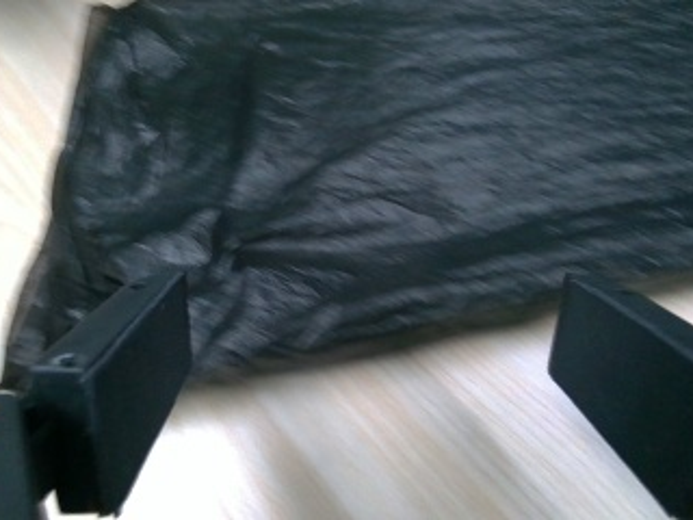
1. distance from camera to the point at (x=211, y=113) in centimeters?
The estimated depth of the point at (x=211, y=113) from the camera is 18.8cm.
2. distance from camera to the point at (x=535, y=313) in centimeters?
The estimated depth of the point at (x=535, y=313) from the camera is 13.9cm.
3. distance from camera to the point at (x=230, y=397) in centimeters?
The estimated depth of the point at (x=230, y=397) from the camera is 13.0cm.
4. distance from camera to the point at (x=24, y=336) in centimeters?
The estimated depth of the point at (x=24, y=336) from the camera is 14.3cm.
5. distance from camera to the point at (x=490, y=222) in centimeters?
The estimated depth of the point at (x=490, y=222) from the camera is 15.4cm.
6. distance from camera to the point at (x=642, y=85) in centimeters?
The estimated depth of the point at (x=642, y=85) from the camera is 18.5cm.
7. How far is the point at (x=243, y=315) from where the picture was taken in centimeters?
From the viewpoint of this photo, the point at (x=243, y=315) is 13.9cm away.
